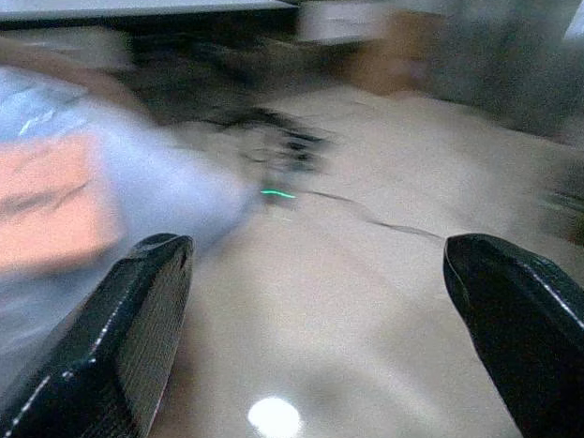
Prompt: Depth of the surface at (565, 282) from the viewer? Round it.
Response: roughly 7 cm

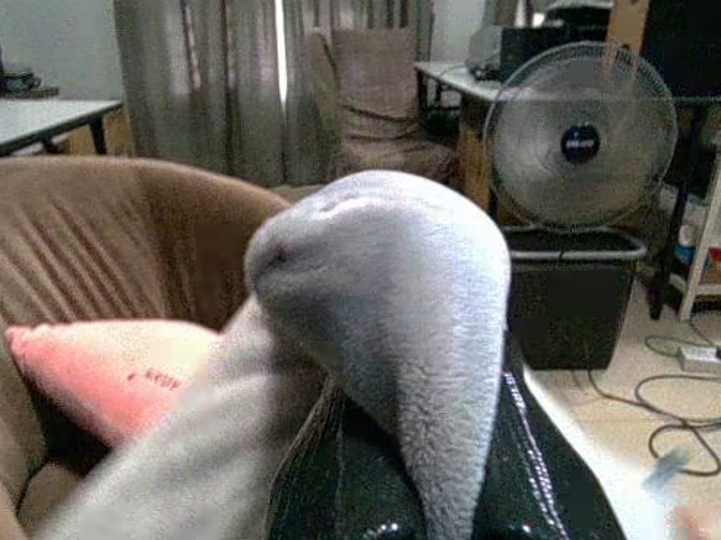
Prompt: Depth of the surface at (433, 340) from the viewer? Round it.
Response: roughly 6 cm

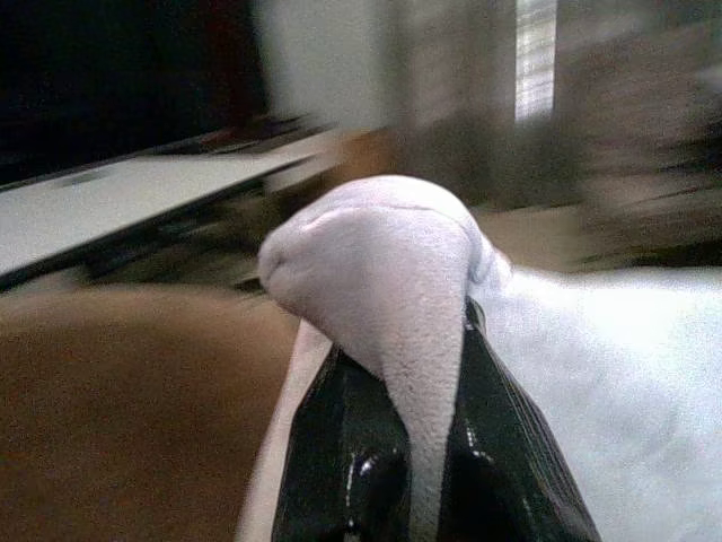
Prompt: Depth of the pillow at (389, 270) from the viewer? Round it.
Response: roughly 6 cm

